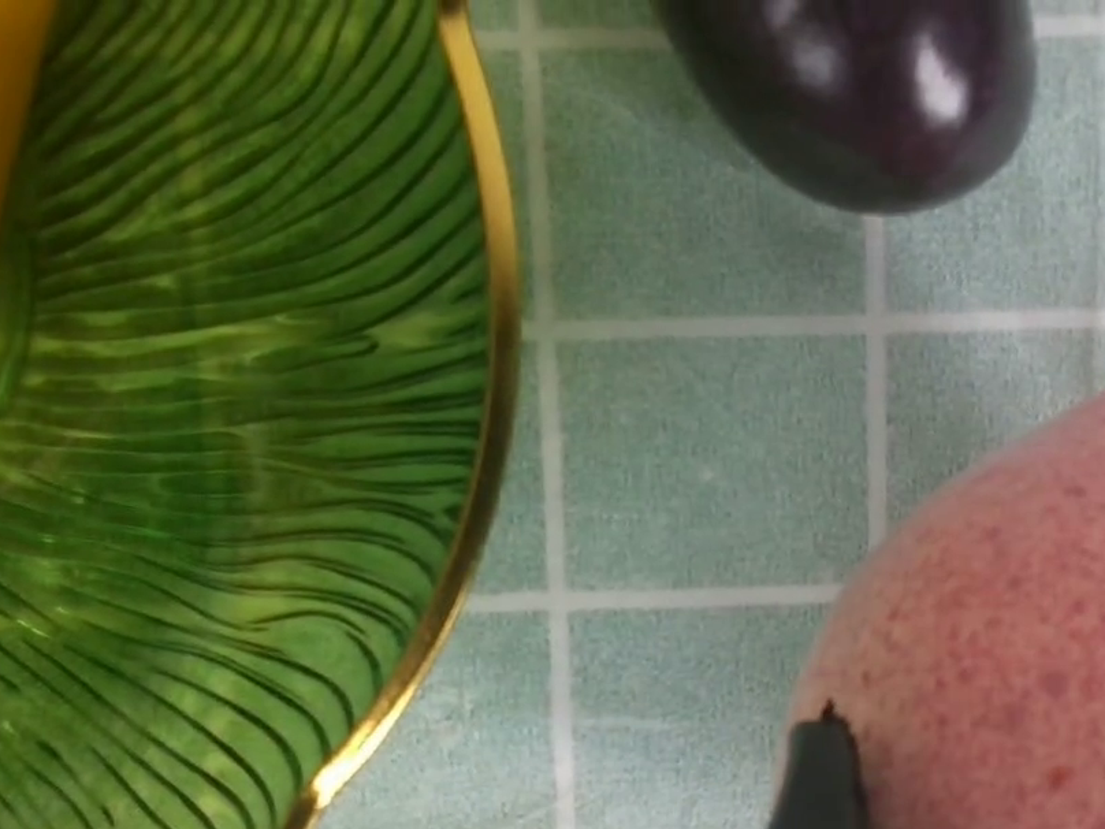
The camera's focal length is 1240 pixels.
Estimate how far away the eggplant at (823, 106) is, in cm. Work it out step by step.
Real span ≈ 4.0 cm
Opposite edges: (711, 106), (1030, 106)
Span in pixels = 1030 − 711 = 319 px
Depth = focal length × real span ÷ span in pixels = 1240 × 4.0 ÷ 319 = 15.5 cm
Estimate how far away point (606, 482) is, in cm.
18.5
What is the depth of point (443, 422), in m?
0.16
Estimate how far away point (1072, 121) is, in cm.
18.0
